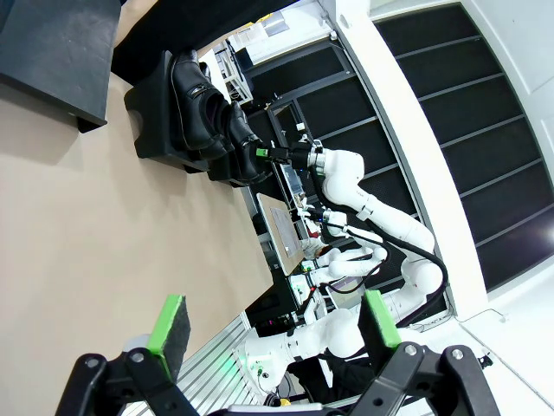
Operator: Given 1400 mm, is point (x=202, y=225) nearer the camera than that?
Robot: Yes.
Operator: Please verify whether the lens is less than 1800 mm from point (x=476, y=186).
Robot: No.
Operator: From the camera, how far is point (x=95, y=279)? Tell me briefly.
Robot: I'd say 362 mm.
